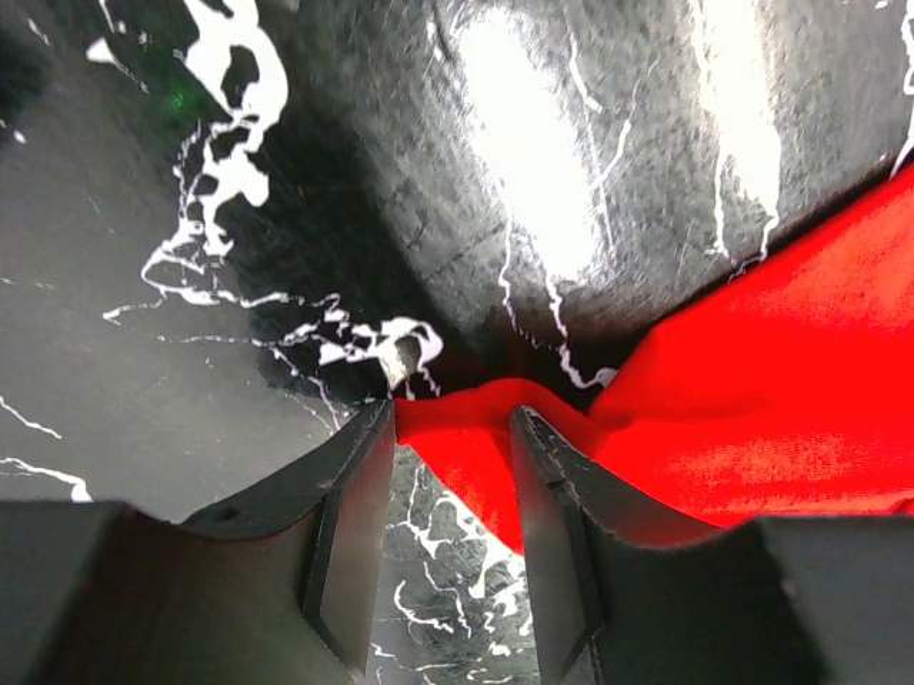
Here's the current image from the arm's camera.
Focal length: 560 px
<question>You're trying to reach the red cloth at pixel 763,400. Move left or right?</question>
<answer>right</answer>
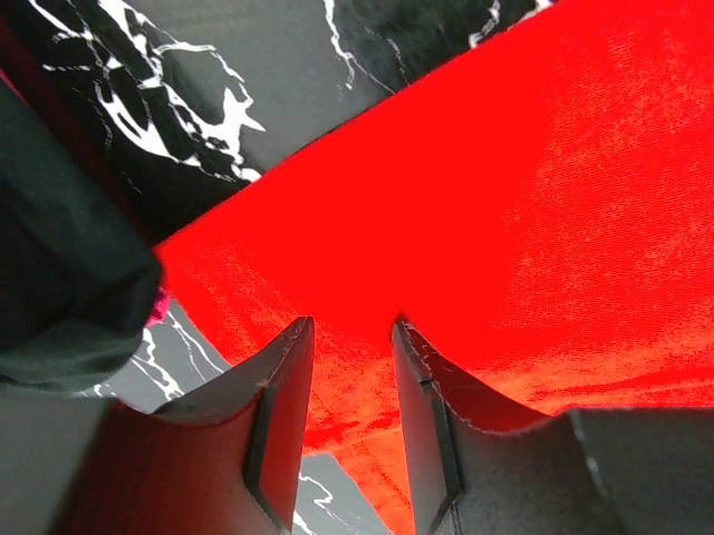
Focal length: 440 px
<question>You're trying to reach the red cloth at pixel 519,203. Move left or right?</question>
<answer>right</answer>
